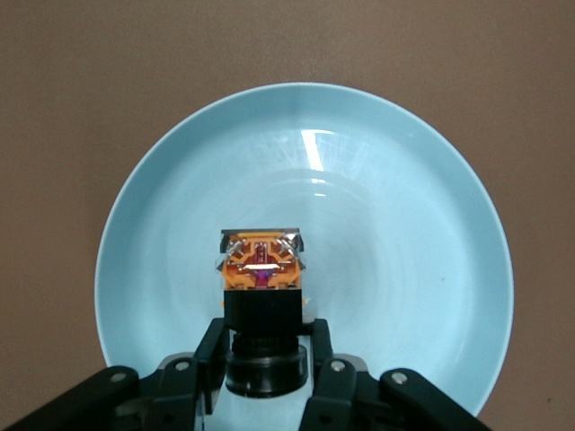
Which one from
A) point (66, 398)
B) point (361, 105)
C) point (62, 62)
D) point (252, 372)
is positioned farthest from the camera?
point (62, 62)

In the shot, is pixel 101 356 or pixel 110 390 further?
pixel 101 356

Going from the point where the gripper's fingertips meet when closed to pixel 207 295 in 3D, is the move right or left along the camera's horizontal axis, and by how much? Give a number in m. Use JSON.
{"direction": "left", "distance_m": 0.030}

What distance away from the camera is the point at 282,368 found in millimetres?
137

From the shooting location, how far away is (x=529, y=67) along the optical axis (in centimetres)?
18.0

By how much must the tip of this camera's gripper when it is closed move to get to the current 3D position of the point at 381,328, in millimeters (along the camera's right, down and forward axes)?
(54, -10, 3)

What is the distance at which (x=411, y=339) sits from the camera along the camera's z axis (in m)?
0.166

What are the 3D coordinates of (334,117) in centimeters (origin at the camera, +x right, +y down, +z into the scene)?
(2.2, -5.0, 16.9)

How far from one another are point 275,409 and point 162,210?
0.109m

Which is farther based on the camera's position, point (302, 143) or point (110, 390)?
point (302, 143)

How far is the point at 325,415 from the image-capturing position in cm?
8.6

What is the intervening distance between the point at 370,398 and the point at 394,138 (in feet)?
0.377

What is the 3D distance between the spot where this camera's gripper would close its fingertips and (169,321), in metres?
0.050

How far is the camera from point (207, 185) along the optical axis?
0.172 m

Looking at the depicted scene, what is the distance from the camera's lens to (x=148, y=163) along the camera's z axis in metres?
0.159

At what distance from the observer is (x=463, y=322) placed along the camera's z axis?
0.163 metres

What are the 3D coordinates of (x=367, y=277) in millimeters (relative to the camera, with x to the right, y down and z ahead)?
(37, 29, 170)

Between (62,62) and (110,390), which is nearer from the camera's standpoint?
(110,390)

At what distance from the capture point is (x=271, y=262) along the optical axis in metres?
0.140

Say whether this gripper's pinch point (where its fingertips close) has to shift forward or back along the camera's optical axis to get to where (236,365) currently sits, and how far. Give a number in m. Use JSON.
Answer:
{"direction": "back", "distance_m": 0.028}

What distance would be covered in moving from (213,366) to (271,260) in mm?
45

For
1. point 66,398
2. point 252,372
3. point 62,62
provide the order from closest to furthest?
point 66,398 < point 252,372 < point 62,62

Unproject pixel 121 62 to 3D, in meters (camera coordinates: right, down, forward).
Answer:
(-0.089, -0.083, 0.183)

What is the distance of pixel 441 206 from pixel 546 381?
0.100 meters

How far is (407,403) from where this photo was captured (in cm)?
9.7

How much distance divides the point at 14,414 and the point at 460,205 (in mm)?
239

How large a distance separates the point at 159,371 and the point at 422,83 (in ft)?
0.589
